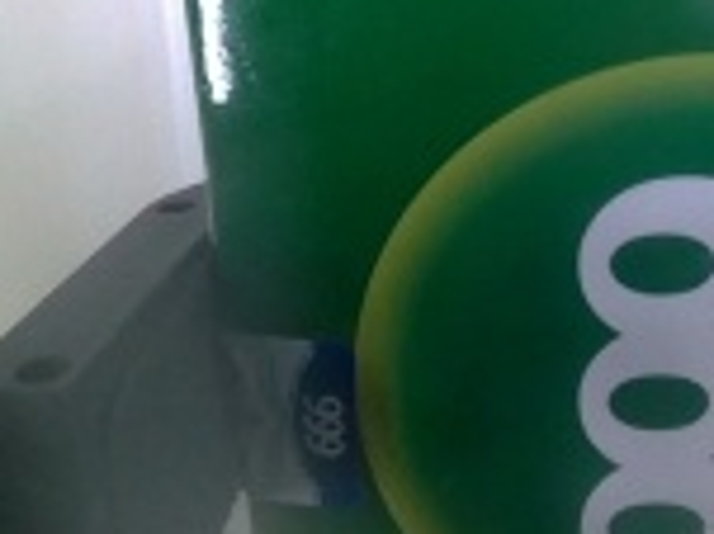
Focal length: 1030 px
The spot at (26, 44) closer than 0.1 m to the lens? Nope
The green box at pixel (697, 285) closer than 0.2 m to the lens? Yep
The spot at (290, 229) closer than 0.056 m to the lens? Nope
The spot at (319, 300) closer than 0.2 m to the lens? Yep
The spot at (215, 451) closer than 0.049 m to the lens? Nope
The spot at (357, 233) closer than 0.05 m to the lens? Nope
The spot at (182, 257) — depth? 0.085 m
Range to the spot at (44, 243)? 0.229 m
